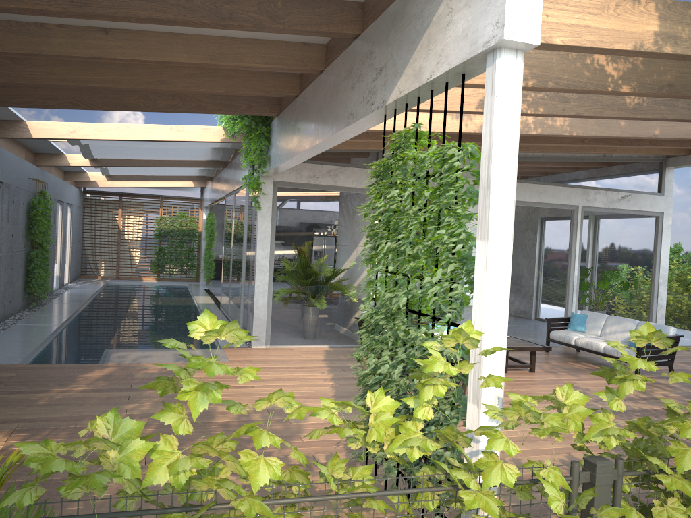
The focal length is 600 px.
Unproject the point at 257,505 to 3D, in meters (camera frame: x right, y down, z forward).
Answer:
(-0.29, 0.82, 1.98)

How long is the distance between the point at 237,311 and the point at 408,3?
843cm

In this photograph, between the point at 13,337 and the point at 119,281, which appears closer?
the point at 13,337

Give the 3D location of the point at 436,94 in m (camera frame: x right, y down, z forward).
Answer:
(0.57, -1.04, 3.77)

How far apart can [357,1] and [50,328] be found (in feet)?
27.1

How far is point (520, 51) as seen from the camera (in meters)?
2.86

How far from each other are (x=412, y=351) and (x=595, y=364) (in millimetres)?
6960

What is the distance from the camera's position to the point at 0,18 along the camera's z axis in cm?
501

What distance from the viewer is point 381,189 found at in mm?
4180

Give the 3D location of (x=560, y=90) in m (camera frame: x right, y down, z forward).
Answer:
(1.99, -1.56, 5.54)

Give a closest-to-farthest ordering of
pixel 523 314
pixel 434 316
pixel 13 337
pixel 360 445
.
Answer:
1. pixel 360 445
2. pixel 434 316
3. pixel 13 337
4. pixel 523 314

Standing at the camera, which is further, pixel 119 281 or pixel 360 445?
pixel 119 281

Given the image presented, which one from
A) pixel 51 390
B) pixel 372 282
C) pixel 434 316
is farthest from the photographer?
pixel 51 390

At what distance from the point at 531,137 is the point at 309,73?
4.56m

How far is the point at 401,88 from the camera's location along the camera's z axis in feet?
12.8

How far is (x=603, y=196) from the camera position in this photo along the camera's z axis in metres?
11.3

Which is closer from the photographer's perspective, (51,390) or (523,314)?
(51,390)

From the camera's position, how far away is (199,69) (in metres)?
6.61

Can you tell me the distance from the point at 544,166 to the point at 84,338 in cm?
858

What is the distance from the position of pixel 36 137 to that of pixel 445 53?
27.5 ft

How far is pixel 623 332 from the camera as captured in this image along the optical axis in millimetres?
9502

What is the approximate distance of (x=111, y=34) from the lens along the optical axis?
5290 millimetres

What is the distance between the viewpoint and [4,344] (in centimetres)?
877
